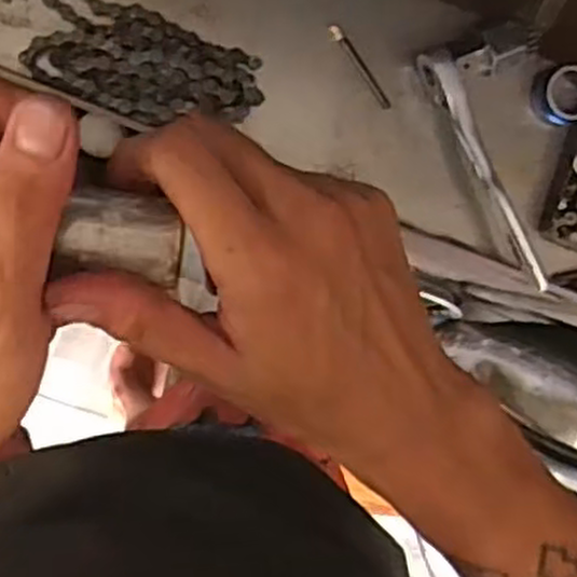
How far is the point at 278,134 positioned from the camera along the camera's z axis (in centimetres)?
53.4

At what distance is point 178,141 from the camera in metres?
0.26

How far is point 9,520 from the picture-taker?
456mm

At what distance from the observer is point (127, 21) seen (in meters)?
0.50

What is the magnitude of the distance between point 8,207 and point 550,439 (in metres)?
1.49

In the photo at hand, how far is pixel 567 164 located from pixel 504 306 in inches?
26.14

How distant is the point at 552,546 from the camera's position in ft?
1.04

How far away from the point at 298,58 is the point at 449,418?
1.001ft

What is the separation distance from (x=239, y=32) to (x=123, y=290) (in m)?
0.31

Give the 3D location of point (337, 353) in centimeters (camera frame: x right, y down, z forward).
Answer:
(1.6, 2.1, 27.6)

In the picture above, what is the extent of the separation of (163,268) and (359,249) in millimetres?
66

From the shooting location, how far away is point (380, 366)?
0.29 metres

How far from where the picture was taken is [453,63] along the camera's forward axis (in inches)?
20.67

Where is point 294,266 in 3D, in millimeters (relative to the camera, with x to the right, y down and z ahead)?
(2, -7, 258)

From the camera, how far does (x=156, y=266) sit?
0.867 feet

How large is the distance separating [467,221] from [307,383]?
32.3 centimetres

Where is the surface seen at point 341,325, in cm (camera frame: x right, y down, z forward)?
(1.7, 1.2, 27.3)

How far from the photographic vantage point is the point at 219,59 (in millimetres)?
510
